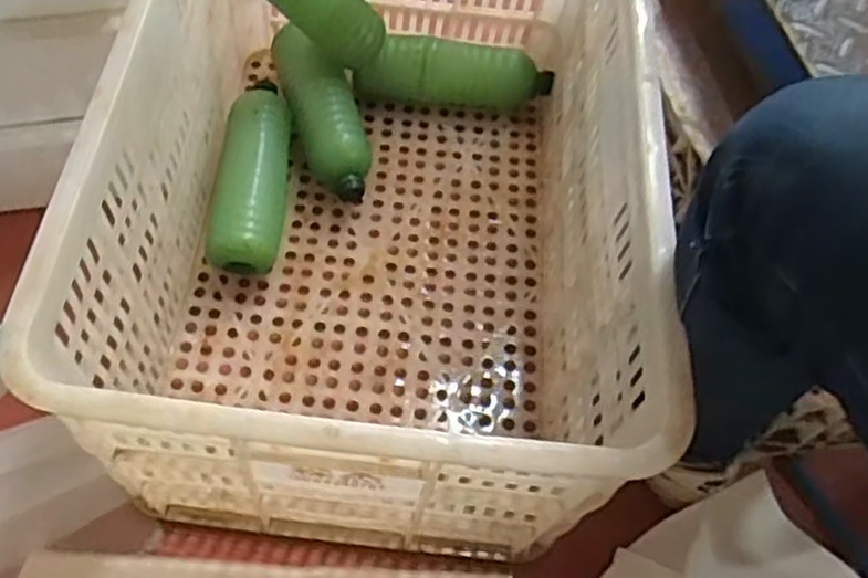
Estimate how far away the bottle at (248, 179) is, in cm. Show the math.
Endpoints: (269, 83), (238, 274)
True size ≈ 21.3 cm
Size in pixels = √((269 − 238)² + (274 − 83)²) = 193 px
Focal length ≈ 800 px
Depth = focal length × true size ÷ size in pixels = 800 × 21.3 ÷ 193 = 88.3 cm
